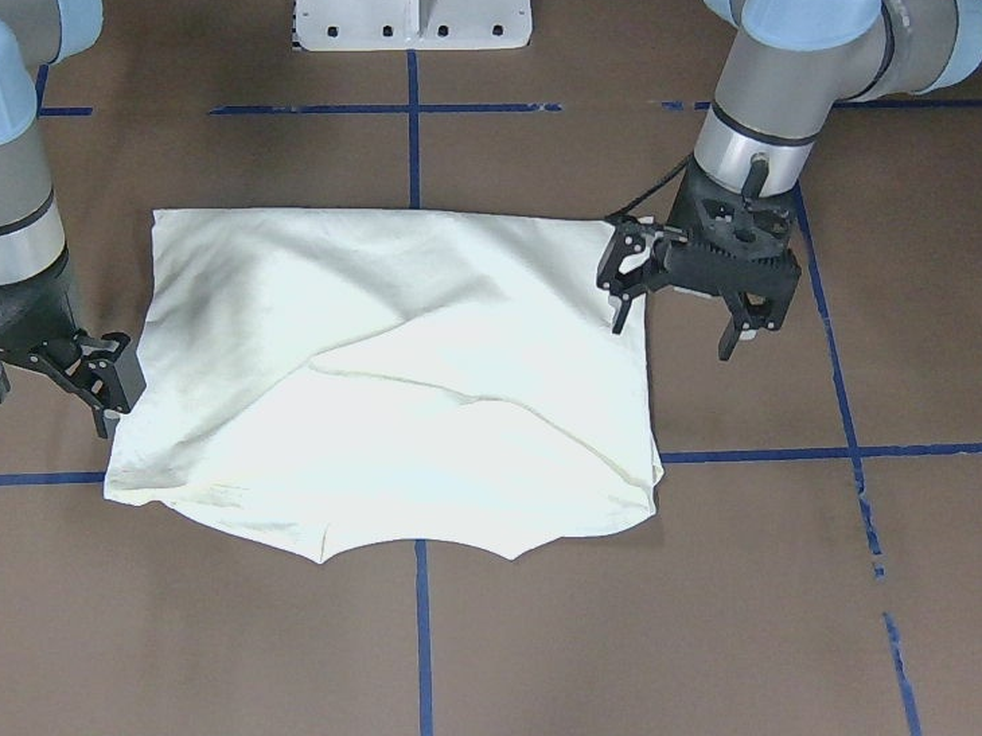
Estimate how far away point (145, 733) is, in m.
0.73
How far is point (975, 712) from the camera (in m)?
0.76
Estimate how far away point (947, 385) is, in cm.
88.8
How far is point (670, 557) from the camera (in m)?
0.81
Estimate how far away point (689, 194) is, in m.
0.65
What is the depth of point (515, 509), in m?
0.81
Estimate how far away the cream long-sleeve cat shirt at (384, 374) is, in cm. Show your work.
Endpoints: (384, 207), (384, 540)
Actual span ≈ 32.4 cm
Span in the image = 540 - 207 = 333 px
Focal length ≈ 930 px
Depth = focal length * actual span / span in the image = 930 * 32.4 / 333 = 90.5 cm
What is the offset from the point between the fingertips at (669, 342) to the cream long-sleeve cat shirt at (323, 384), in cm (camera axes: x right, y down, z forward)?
-29.9, 3.7, 5.2
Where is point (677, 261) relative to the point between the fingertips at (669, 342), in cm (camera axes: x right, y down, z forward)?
-0.7, -6.2, -6.7
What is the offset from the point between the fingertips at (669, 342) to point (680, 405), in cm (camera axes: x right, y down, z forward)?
2.9, 5.9, 9.4
